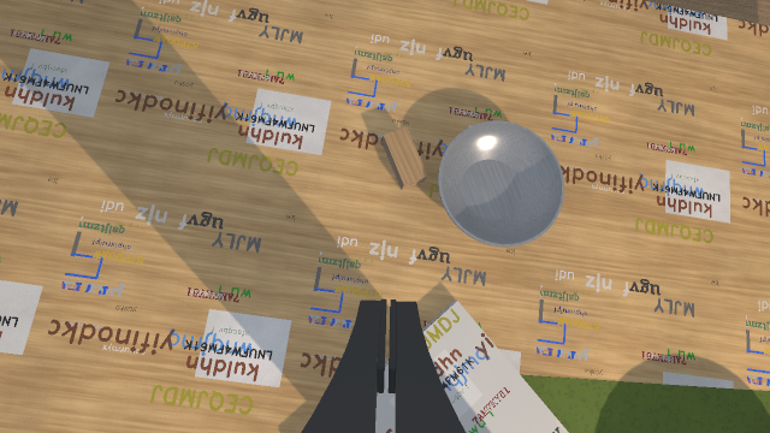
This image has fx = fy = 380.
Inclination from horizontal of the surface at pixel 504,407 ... 0 deg
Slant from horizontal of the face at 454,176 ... 32 deg
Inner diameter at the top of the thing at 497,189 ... 3.3 inches
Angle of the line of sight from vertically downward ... 11 deg
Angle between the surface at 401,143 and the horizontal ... 0 deg
